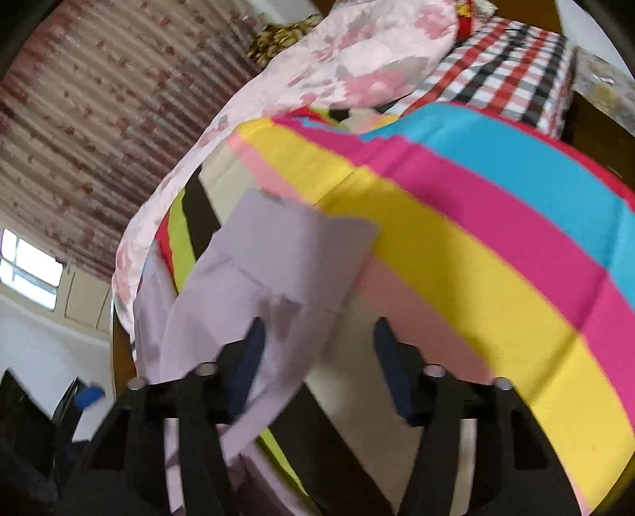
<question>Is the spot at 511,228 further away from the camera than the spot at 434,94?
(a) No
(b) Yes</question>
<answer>a</answer>
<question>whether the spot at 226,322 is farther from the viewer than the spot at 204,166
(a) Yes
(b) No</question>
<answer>b</answer>
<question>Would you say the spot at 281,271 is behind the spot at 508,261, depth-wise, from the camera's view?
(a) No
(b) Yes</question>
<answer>b</answer>
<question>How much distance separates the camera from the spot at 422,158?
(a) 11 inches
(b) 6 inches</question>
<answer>b</answer>
